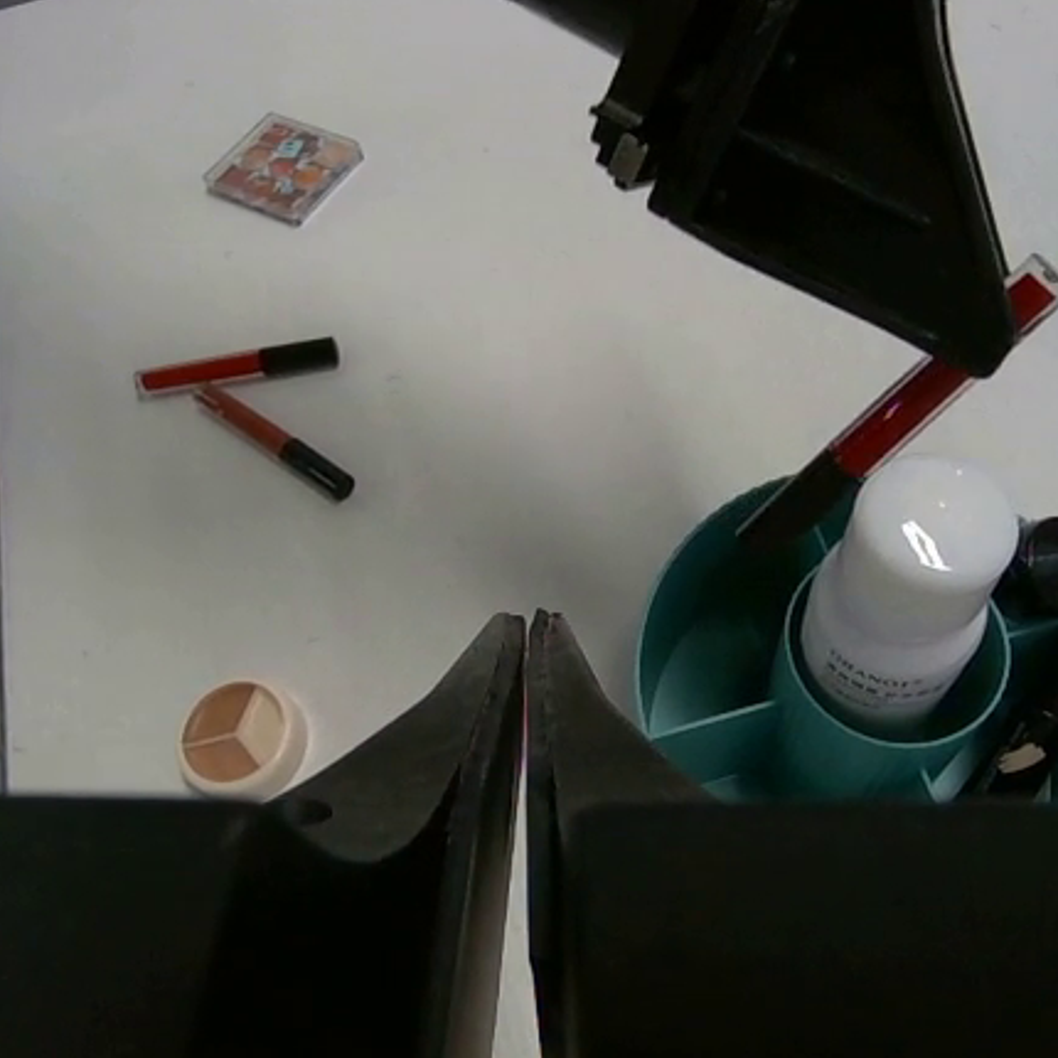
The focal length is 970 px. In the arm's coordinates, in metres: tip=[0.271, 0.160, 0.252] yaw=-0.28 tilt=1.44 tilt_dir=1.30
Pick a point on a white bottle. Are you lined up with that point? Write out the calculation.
White bottle: pixel (899, 579)
Spot straight below the gripper: (594, 919)
Error right in the image ≈ 0.075 m
Error up in the image ≈ 0.038 m
Image right, in the arm's axes = (cos(yaw), sin(yaw)) = (cos(-0.28), sin(-0.28)) = (0.961, -0.276)
Image up, in the arm's axes = (-sin(yaw), cos(yaw)) = (0.276, 0.961)
Move = error right * image right + error up * image up = 0.075 * (0.961, -0.276) + 0.038 * (0.276, 0.961) = (0.083, 0.016) m
New position = tip + move = (0.271, 0.160) + (0.083, 0.016) = (0.354, 0.176) m
Length of the move = sqrt(0.083^2 + 0.016^2) = 0.085 m
Lined up (within 0.02 m)? 0.085 >= 0.02, so no
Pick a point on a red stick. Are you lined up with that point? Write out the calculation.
Red stick: pixel (933, 392)
Spot straight below the gripper: (594, 919)
Error right in the image ≈ 0.091 m
Error up in the image ≈ 0.085 m
Image right, in the arm's axes = (cos(yaw), sin(yaw)) = (cos(-0.28), sin(-0.28)) = (0.961, -0.276)
Image up, in the arm's axes = (-sin(yaw), cos(yaw)) = (0.276, 0.961)
Move = error right * image right + error up * image up = 0.091 * (0.961, -0.276) + 0.085 * (0.276, 0.961) = (0.111, 0.057) m
New position = tip + move = (0.271, 0.160) + (0.111, 0.057) = (0.382, 0.217) m
Length of the move = sqrt(0.111^2 + 0.057^2) = 0.125 m
Lined up (within 0.02 m)? 0.125 >= 0.02, so no
